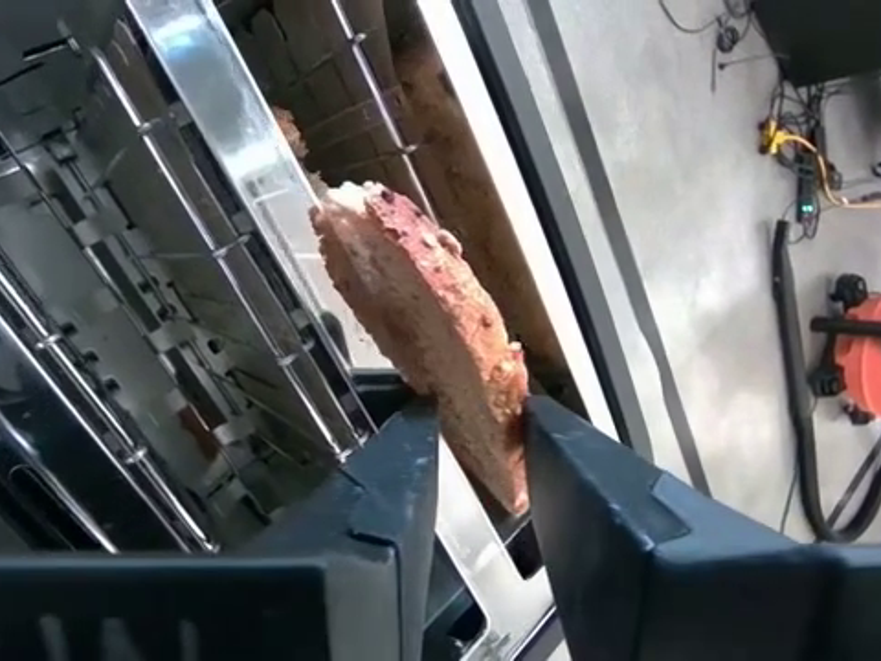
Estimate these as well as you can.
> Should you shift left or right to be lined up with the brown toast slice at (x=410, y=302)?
left
